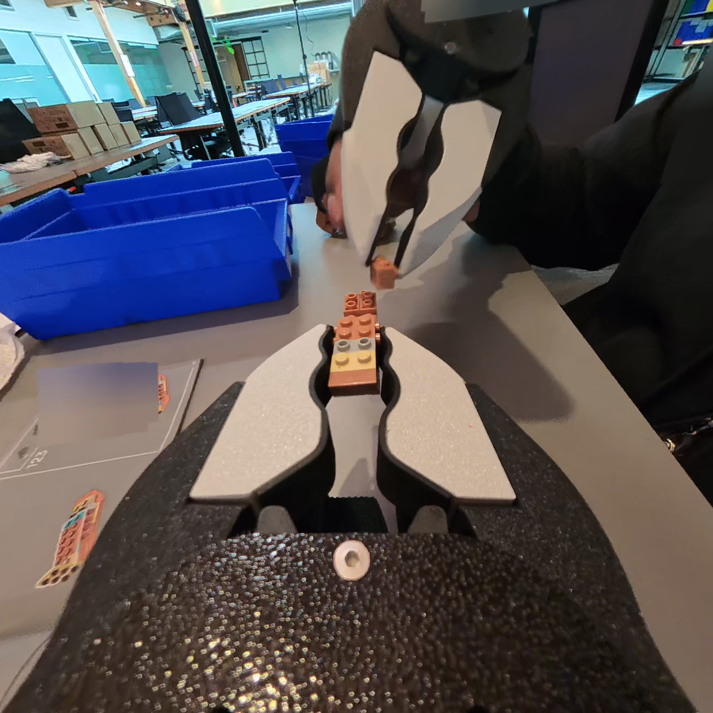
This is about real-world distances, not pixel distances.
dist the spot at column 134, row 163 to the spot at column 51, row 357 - 2.819 metres
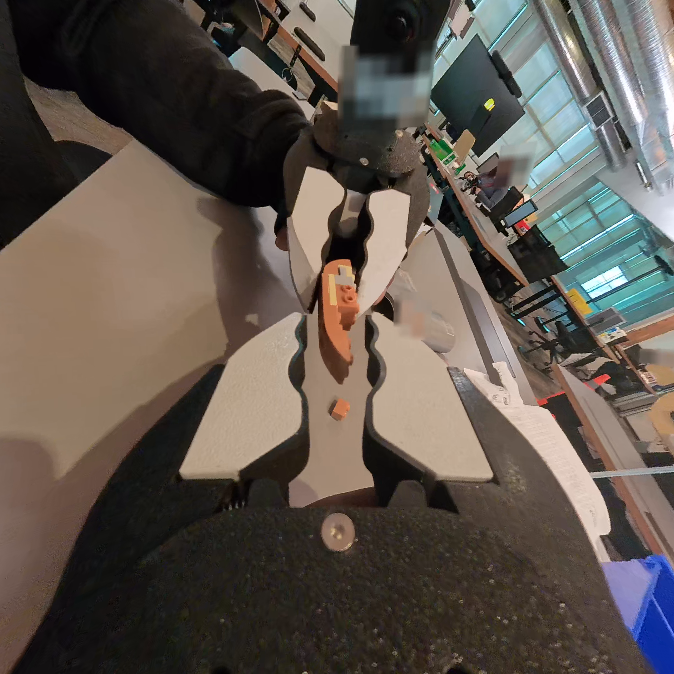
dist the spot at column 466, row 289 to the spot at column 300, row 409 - 0.698 metres
